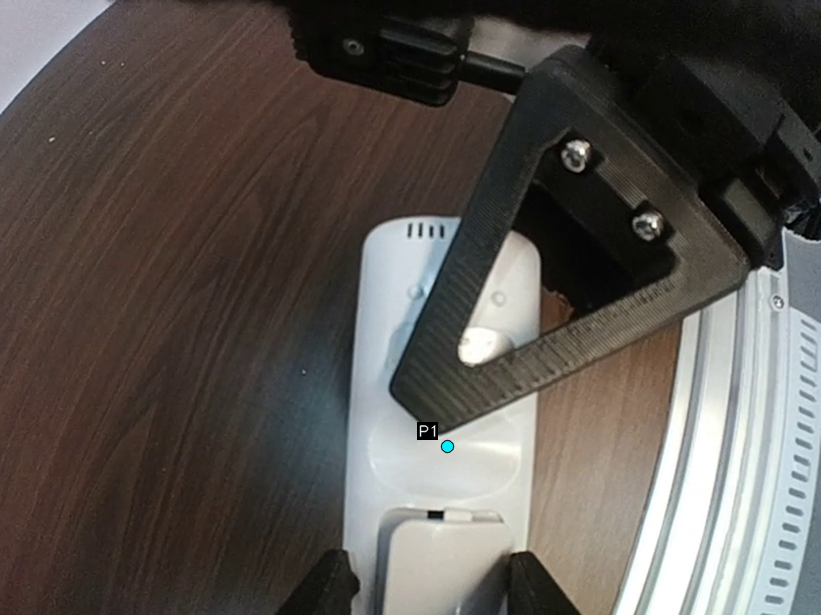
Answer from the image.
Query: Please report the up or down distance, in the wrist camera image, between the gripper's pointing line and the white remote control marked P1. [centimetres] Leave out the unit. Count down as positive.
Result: -2.6
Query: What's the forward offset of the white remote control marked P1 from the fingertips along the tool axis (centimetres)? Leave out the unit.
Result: 1.4
